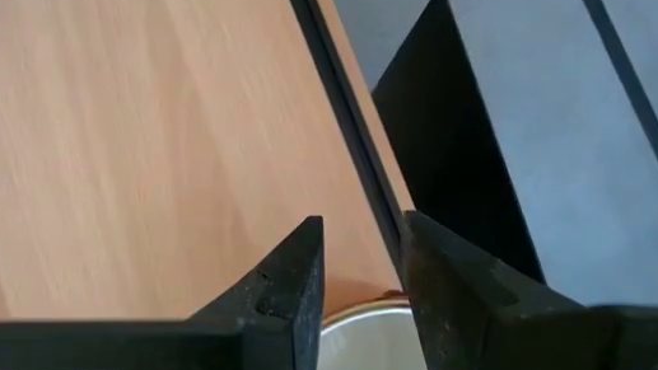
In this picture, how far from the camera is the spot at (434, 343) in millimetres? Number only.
80
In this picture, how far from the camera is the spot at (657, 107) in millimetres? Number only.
1318
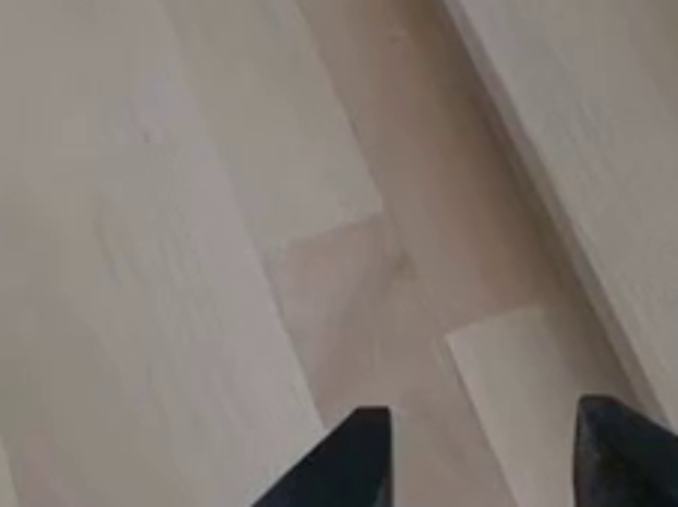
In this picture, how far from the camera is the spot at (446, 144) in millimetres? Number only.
345
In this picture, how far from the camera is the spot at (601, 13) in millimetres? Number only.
320
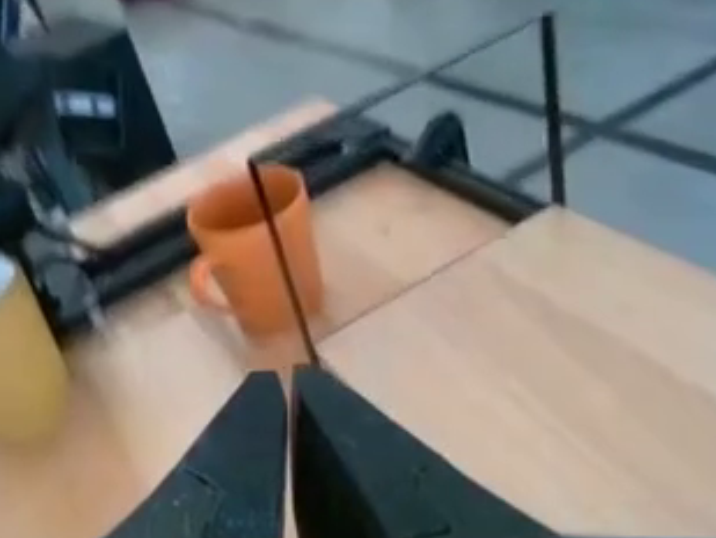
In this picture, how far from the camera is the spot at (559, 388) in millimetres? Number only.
418
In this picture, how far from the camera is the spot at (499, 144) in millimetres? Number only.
2358
